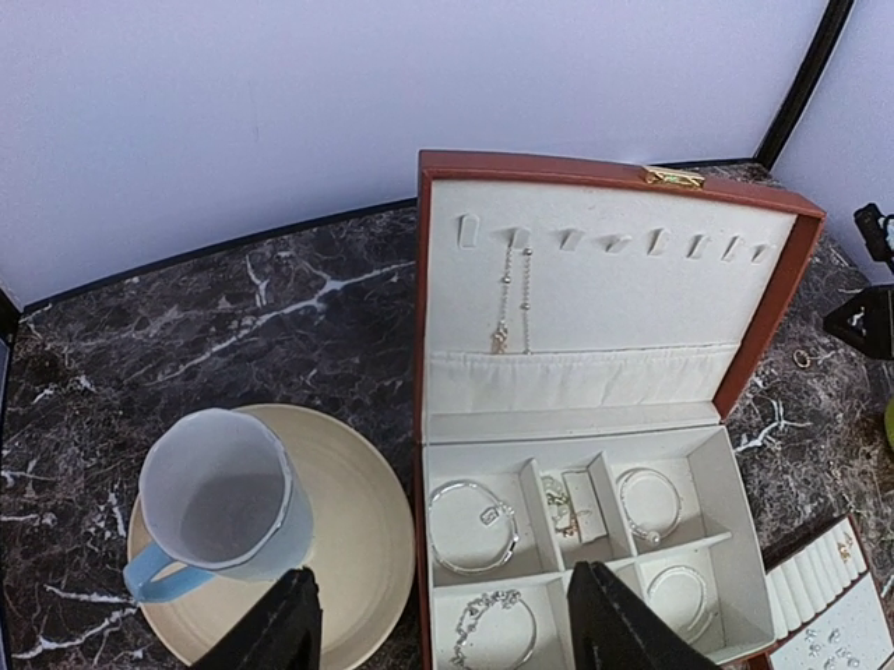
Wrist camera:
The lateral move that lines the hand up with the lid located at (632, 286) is 4.2 inches to the right.
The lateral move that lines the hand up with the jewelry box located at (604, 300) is 3.6 inches to the right.
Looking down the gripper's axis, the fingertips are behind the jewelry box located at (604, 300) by 7.1 inches.
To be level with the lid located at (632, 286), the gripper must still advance 7.0 inches.
